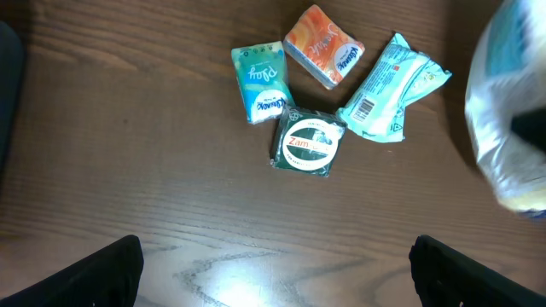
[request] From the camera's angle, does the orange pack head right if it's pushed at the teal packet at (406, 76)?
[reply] Yes
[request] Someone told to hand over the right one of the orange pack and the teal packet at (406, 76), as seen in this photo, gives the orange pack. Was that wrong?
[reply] Yes
